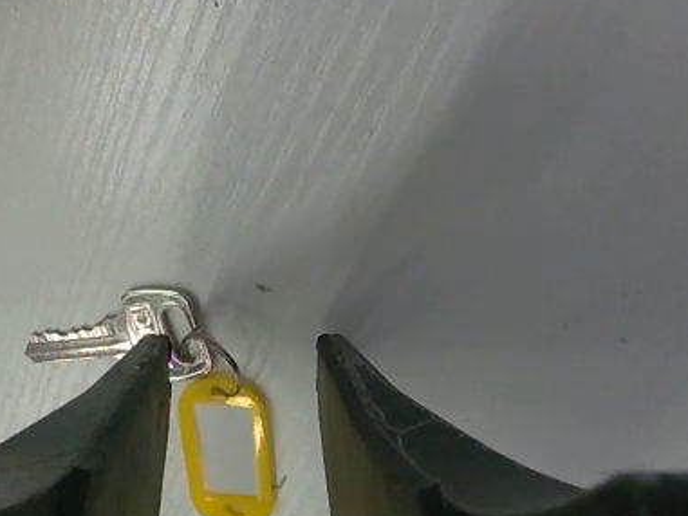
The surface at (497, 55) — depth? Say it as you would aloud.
Twelve centimetres
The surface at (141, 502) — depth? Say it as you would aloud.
Ten centimetres
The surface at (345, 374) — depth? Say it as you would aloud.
Twelve centimetres
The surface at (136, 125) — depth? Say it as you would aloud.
Fourteen centimetres
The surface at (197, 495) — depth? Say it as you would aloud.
Eighteen centimetres
